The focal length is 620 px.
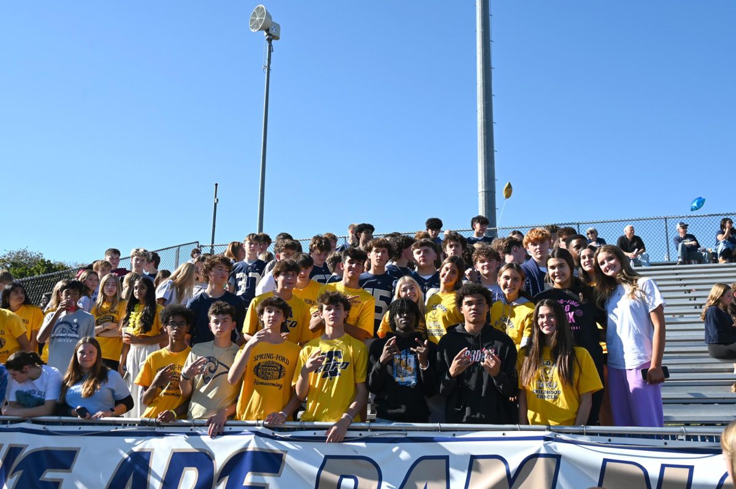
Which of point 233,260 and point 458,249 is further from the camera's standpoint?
point 233,260

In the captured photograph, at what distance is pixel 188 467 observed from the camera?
14.3 ft

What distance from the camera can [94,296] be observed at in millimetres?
8695

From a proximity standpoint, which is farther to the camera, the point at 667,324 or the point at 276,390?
the point at 667,324

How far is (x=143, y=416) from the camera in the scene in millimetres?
5398

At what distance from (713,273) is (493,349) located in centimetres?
975

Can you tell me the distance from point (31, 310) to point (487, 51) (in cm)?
1078

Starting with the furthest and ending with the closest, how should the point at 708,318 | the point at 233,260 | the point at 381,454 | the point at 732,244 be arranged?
the point at 732,244 > the point at 233,260 > the point at 708,318 > the point at 381,454

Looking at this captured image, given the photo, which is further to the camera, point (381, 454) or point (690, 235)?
point (690, 235)

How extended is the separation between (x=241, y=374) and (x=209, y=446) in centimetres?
68

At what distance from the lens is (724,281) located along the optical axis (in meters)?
11.8

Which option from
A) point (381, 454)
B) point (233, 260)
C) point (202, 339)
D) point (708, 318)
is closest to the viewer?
point (381, 454)

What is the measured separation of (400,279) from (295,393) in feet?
4.69

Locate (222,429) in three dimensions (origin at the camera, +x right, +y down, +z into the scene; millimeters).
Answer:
(-1037, 1317, 4445)

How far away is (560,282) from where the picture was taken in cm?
551

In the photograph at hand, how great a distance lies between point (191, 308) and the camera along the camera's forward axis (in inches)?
246

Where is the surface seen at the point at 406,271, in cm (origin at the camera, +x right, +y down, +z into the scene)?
(43, 31, 704)

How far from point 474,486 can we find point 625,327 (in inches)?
79.4

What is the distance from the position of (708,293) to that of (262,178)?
10.8 m

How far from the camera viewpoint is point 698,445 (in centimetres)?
374

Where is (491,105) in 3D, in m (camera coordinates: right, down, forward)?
(2.77, -3.12, 14.01)

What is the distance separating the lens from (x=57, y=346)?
6.89m

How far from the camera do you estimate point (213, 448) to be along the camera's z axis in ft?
14.4
